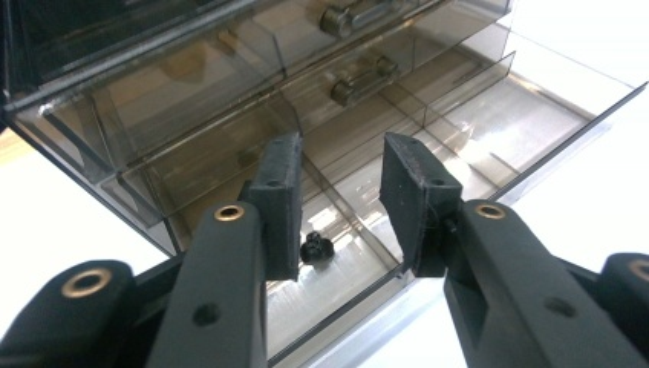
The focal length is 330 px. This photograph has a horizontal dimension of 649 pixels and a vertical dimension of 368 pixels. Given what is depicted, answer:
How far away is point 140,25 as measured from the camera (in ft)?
0.673

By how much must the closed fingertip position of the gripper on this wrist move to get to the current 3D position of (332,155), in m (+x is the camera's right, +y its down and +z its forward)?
(0.000, -0.012, 0.089)

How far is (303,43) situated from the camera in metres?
0.133

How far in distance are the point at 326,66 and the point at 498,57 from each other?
14.0 centimetres

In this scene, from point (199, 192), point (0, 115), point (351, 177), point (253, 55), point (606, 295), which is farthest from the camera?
point (351, 177)

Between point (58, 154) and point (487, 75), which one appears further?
point (487, 75)

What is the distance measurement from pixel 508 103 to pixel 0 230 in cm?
31.3

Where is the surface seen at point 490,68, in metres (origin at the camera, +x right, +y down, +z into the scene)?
(0.112, -0.078, 0.223)

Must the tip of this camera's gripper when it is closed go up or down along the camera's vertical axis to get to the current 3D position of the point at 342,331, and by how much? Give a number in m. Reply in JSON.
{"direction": "down", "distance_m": 0.065}

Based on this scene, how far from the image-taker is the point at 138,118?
0.116m

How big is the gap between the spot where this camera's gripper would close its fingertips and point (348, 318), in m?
0.059

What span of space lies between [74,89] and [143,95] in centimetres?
1.9

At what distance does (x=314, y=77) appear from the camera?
14.5cm

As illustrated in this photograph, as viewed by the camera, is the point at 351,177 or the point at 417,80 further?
the point at 417,80

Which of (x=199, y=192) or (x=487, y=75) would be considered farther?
(x=487, y=75)

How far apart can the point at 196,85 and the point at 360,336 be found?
11.8 cm

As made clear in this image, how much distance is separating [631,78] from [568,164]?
0.085 meters

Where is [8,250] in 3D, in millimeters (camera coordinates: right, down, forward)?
(-178, 37, 186)

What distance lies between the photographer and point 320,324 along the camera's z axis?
0.115m

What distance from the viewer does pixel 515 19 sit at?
0.834 ft

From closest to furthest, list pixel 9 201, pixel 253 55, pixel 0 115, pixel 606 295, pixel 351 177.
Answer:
pixel 606 295 → pixel 0 115 → pixel 253 55 → pixel 351 177 → pixel 9 201

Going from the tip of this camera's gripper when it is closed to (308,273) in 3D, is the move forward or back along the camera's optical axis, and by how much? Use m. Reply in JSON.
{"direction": "forward", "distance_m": 0.048}

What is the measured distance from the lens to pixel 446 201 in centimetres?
8.1

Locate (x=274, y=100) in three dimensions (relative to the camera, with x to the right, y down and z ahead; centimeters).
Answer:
(-2.1, -3.6, 14.3)

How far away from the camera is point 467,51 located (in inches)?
9.13

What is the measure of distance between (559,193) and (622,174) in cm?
3.4

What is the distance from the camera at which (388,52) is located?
157mm
